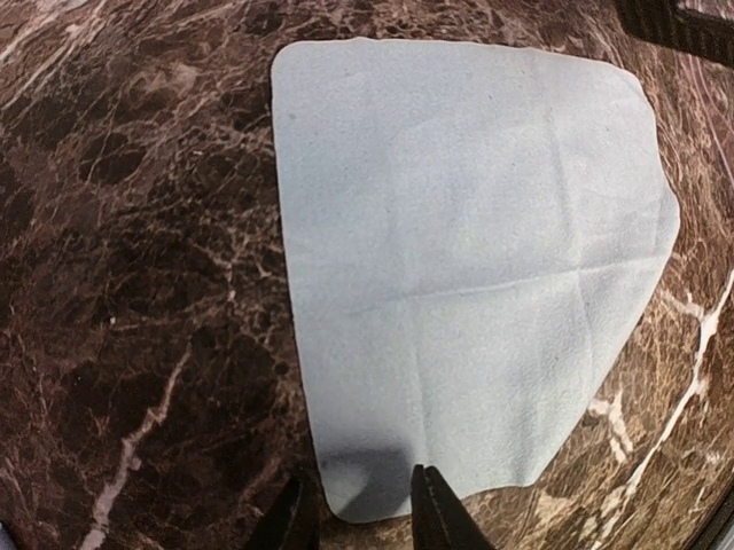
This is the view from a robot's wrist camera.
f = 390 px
1. what is distance of pixel (634, 358) to the camera
Give it in centimeters. Round it. Reply in plain English.
Pixel (634, 358) is at a depth of 11 cm.
2. I need to know which of pixel (547, 138) and pixel (95, 157) is farther from the camera. Reply in plain English.
Measured from the camera, the farther of pixel (547, 138) and pixel (95, 157) is pixel (547, 138).
3. distance camera pixel (279, 478)
Give it in centimeters. Round it. Reply in plain English.
Judging by eye, pixel (279, 478) is 9 cm from the camera.
4. depth from camera for pixel (211, 193)
Give it in centimeters. Round it. Reply in plain English.
Relative to the camera, pixel (211, 193) sits at a depth of 9 cm.
5. Tell me how far into the scene pixel (398, 75) sits, measured from the camera. Give it in centimeters. Round it. Reply in plain English.
The camera is separated from pixel (398, 75) by 10 cm.
6. How far into the scene is pixel (563, 526), counting from the camera, in centimeters? Round it. Reply in plain English.
Pixel (563, 526) appears at a camera distance of 11 cm.
